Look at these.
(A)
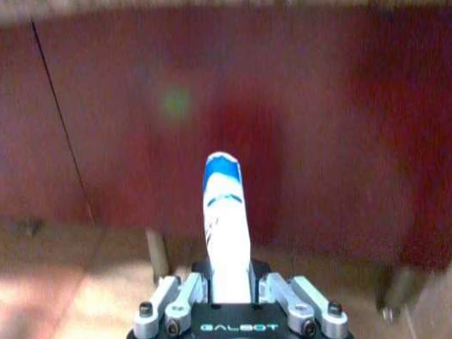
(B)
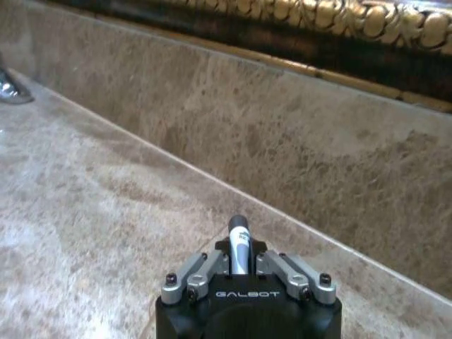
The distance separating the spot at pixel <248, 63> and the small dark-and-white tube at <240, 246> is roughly 15.0 centimetres.
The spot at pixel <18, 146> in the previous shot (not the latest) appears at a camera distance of 58.3 centimetres.
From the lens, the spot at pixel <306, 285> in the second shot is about 12.5 centimetres away.
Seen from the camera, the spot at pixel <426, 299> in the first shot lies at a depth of 64.2 centimetres.
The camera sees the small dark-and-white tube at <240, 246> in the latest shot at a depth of 19.2 centimetres.
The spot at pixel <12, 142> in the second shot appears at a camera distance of 32.3 centimetres.
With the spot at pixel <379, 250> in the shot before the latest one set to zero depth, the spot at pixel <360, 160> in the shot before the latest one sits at -8.3 centimetres.
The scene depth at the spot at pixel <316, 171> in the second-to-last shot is 51.2 centimetres.
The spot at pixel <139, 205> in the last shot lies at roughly 25.7 centimetres from the camera.
